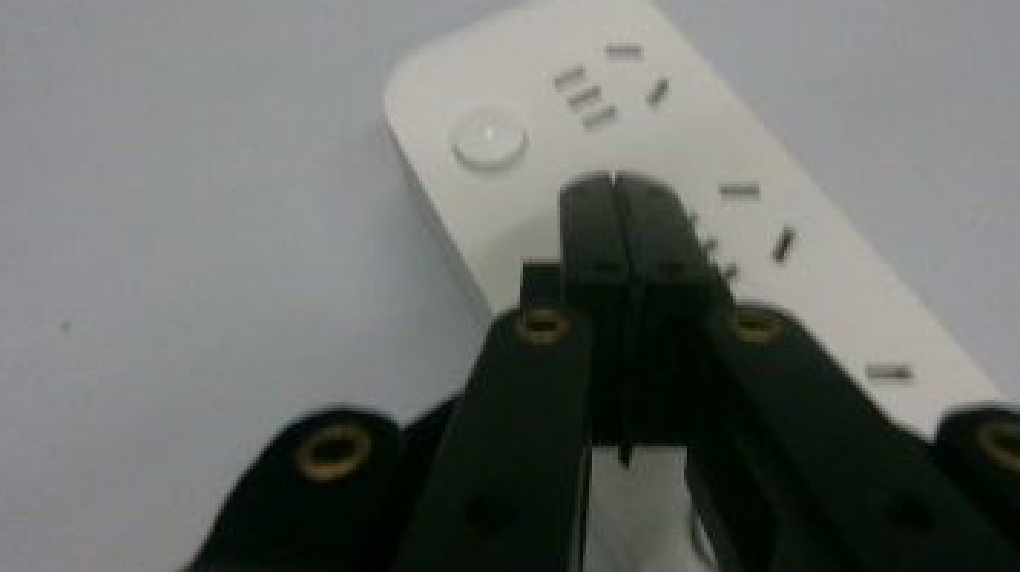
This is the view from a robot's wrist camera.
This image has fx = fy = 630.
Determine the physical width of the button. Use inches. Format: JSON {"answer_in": 0.6}
